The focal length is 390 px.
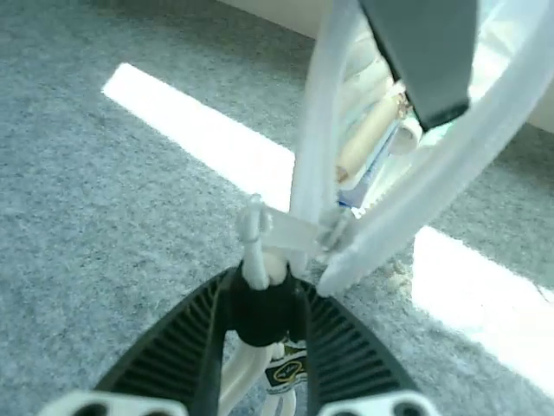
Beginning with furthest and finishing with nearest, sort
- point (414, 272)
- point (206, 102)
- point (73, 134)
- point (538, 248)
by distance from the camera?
1. point (206, 102)
2. point (73, 134)
3. point (538, 248)
4. point (414, 272)

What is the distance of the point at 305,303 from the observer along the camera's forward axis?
110 mm

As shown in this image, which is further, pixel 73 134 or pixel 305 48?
pixel 305 48

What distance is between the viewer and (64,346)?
0.20m

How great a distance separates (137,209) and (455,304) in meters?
0.22

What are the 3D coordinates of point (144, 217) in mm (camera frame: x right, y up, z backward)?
(-98, -7, -270)

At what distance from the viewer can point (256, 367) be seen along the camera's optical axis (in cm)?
11.9

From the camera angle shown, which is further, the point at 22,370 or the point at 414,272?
the point at 414,272

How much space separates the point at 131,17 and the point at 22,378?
0.45 meters

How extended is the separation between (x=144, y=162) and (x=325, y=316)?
24.7cm

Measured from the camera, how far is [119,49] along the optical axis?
0.43 m

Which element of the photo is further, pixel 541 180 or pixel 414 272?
pixel 541 180

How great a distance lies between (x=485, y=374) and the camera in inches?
8.49

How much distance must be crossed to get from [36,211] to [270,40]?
34.5cm

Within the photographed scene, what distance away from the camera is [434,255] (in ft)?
0.89

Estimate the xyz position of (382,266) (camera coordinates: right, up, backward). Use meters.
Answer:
(0.064, -0.039, -0.261)

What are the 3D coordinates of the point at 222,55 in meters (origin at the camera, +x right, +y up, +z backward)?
(-0.073, 0.175, -0.449)

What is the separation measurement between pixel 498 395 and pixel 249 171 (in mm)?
221

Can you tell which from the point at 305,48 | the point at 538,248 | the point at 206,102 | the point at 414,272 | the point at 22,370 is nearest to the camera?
the point at 22,370

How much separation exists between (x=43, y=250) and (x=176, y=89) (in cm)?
20.9

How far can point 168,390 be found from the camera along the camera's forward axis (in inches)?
3.11

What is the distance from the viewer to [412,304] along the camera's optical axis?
0.796 ft

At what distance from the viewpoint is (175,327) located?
9.5cm
